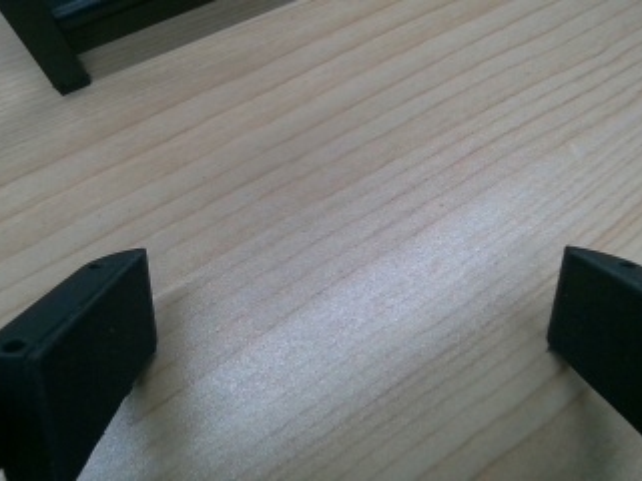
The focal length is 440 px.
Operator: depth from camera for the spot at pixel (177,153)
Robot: 0.13 metres
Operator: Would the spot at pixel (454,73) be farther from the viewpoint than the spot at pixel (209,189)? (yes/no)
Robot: yes
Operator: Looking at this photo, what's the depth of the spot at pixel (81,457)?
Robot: 0.06 metres
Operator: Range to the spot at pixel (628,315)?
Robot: 0.07 metres
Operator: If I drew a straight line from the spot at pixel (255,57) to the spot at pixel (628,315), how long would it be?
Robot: 0.14 metres
